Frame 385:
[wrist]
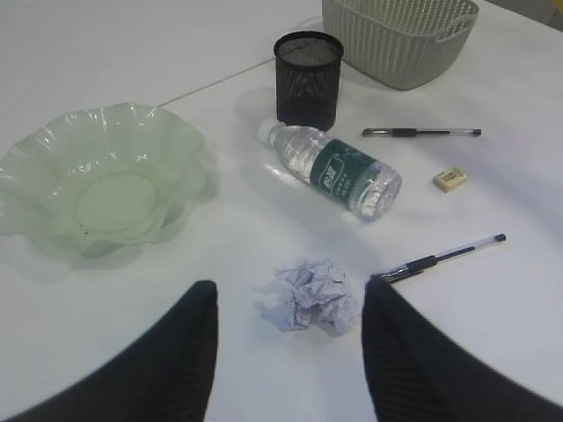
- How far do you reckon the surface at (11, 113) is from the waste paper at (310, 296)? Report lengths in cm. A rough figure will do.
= 50
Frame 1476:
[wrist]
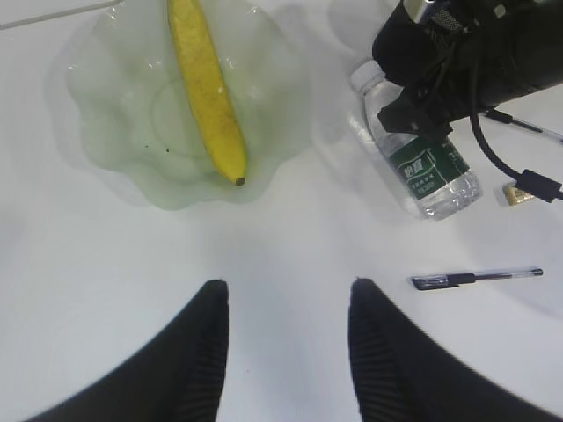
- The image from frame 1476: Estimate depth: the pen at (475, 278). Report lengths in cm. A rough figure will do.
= 45
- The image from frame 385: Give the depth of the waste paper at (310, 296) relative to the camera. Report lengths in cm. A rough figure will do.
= 37
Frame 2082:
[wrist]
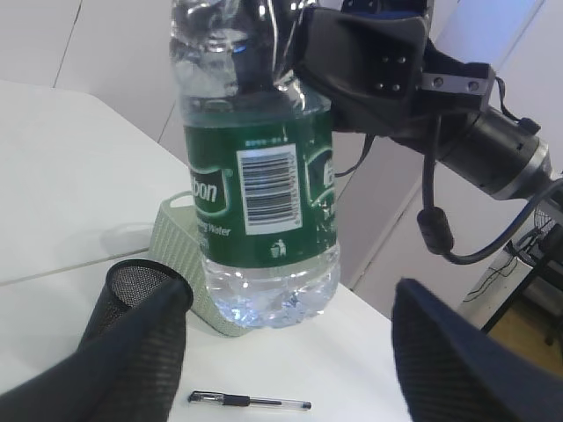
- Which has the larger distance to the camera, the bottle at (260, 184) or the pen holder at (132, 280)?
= pen holder
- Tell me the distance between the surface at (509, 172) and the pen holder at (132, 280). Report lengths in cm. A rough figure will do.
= 34
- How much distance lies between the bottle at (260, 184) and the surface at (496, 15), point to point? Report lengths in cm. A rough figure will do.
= 159
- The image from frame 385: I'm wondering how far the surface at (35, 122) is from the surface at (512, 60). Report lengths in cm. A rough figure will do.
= 70
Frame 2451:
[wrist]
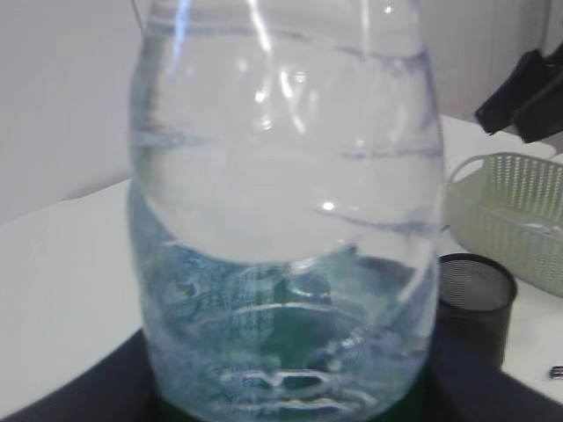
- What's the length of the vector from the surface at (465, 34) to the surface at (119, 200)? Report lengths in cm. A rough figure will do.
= 117
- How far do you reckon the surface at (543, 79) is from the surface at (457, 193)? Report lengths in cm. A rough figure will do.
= 23
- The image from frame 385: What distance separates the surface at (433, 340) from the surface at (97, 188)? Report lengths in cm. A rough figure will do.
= 48
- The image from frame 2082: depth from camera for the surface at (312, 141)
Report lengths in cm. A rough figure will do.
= 17
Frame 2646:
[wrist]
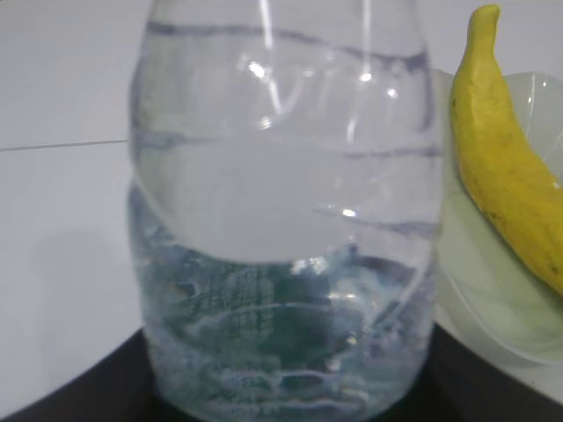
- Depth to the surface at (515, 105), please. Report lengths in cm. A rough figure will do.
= 29
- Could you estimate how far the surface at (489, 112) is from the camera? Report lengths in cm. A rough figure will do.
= 27
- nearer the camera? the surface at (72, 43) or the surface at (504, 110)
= surface at (504, 110)
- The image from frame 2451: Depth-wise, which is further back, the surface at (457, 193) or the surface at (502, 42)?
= surface at (502, 42)
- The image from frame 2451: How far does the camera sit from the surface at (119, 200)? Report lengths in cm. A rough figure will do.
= 89
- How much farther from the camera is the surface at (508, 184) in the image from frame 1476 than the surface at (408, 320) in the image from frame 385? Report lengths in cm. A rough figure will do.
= 40
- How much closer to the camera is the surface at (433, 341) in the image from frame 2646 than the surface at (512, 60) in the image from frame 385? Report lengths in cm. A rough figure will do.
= 59
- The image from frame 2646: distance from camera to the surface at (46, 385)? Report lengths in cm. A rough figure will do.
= 18
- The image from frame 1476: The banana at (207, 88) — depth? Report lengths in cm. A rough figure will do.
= 42
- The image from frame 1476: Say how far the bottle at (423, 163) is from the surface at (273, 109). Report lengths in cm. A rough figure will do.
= 16
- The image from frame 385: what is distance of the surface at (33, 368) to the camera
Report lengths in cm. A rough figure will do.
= 37
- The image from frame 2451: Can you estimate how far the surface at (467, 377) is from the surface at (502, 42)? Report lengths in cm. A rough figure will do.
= 171
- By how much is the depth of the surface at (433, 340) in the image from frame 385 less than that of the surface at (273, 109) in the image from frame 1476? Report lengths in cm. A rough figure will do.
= 36
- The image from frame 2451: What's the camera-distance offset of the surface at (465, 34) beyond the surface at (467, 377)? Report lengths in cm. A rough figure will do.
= 132
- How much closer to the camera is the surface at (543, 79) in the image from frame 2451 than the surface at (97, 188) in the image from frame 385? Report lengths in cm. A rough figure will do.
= 15
